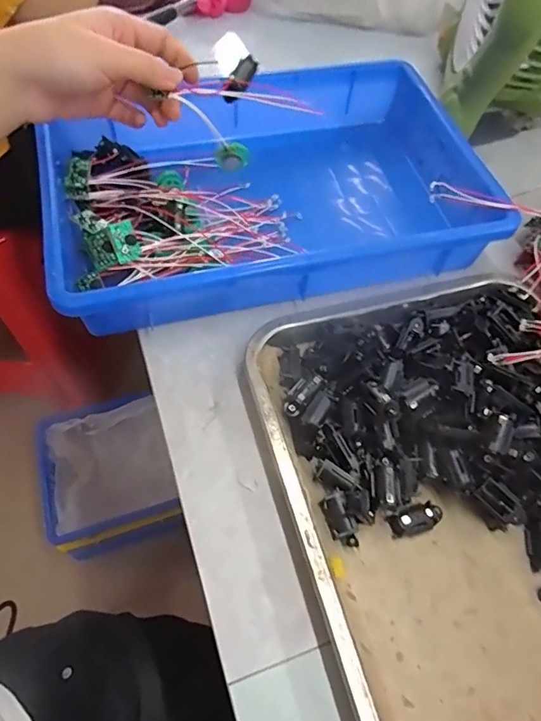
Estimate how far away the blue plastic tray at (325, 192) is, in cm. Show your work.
Edge pixels: (45, 277), (506, 192)
Physical span ≈ 42.7 cm
Span in the image = √((506 - 45)² + (277 - 192)²) = 469 px
Focal length ≈ 480 px
Distance = focal length × physical span / span in the image = 480 × 42.7 / 469 = 43.7 cm
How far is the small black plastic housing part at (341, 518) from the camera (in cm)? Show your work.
Edge pixels: (333, 490), (357, 548)
Physical span ≈ 4.0 cm
Span in the image = √((357 - 333)² + (548 - 490)²) = 63 px
Distance = focal length × physical span / span in the image = 480 × 4.0 / 63 = 30.5 cm
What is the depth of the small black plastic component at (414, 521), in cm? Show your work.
Edge pixels: (390, 529), (441, 510)
Physical span ≈ 3.5 cm
Span in the image = √((441 - 390)² + (529 - 510)²) = 54 px
Distance = focal length × physical span / span in the image = 480 × 3.5 / 54 = 31.1 cm
